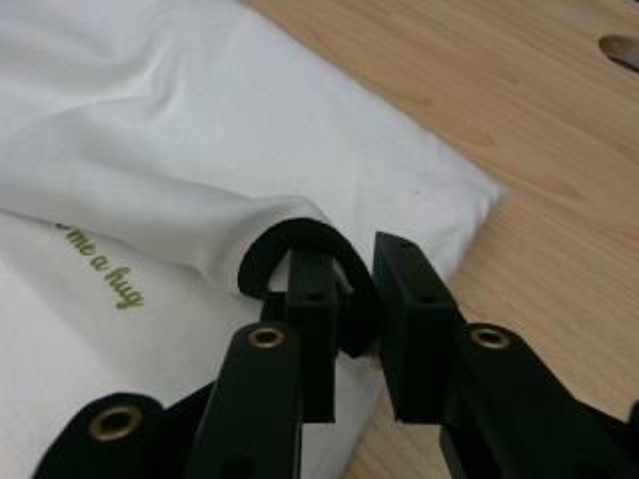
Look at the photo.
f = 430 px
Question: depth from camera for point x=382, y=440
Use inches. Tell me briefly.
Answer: Close to 5.3 inches.

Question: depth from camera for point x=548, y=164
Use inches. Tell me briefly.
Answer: Close to 9.0 inches.

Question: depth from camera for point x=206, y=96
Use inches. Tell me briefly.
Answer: Close to 7.4 inches.

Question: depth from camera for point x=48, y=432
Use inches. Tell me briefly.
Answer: Close to 5.0 inches.

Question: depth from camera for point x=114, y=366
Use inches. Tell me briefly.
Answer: Close to 5.5 inches.

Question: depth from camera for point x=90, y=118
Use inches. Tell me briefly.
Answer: Close to 6.9 inches.

